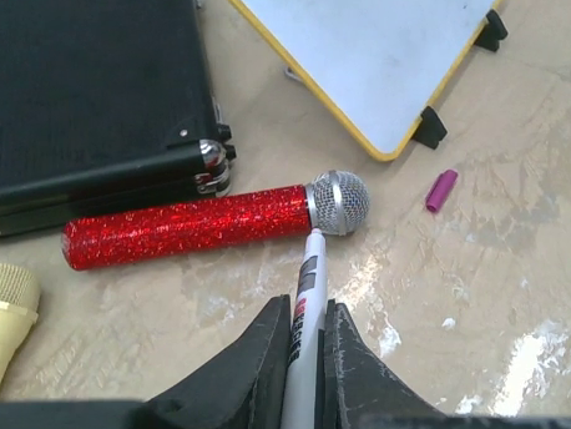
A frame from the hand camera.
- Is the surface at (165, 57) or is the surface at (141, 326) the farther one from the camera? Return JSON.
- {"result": "surface at (165, 57)"}
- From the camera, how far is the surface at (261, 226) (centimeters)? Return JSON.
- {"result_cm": 36.7}
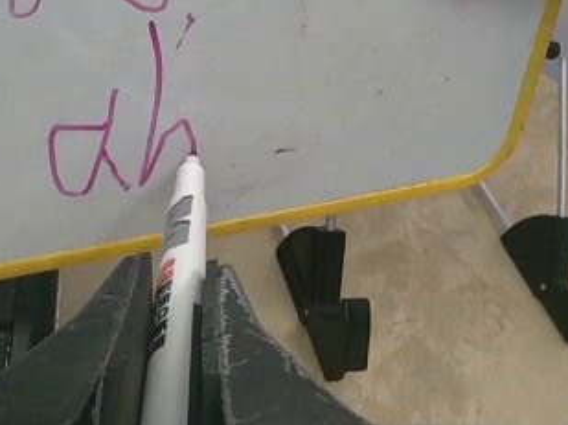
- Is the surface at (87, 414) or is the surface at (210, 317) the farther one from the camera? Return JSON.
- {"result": "surface at (210, 317)"}
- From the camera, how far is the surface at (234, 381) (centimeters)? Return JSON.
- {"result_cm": 8.8}
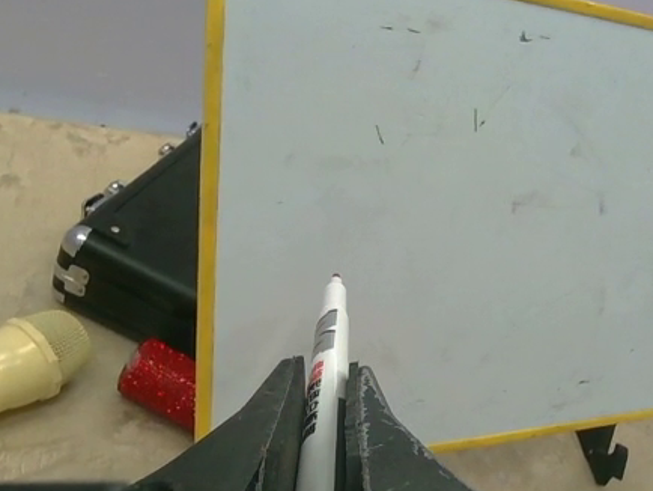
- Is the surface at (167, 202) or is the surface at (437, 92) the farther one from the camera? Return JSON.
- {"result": "surface at (167, 202)"}
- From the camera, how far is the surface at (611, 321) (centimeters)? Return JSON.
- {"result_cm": 30.4}
